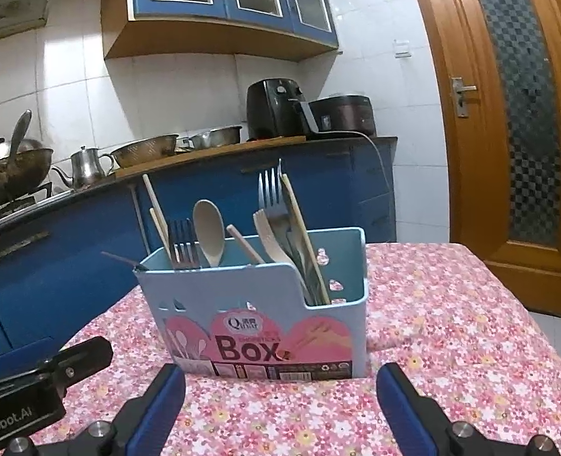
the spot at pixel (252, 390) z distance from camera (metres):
0.224
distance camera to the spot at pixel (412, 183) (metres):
1.441
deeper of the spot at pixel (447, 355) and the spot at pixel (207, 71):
spot at pixel (207, 71)
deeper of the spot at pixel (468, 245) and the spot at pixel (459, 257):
spot at pixel (468, 245)
